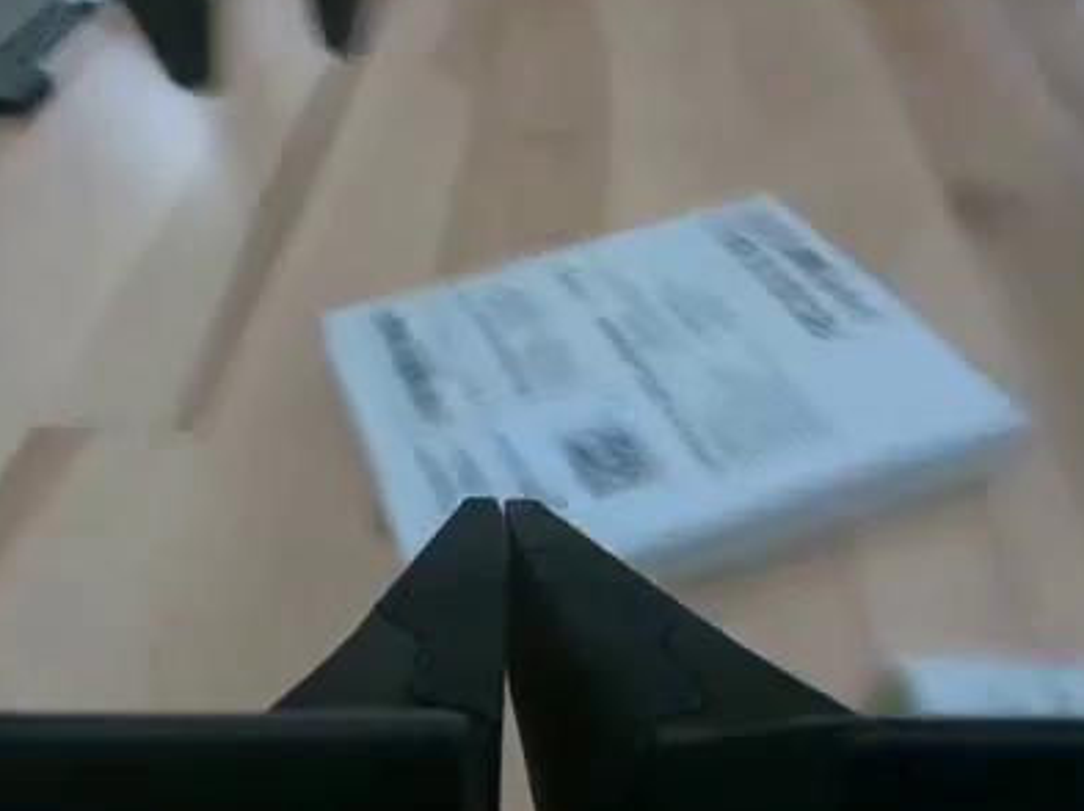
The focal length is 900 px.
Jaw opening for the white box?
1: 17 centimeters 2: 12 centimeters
2
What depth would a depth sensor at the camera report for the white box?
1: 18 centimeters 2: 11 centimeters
1
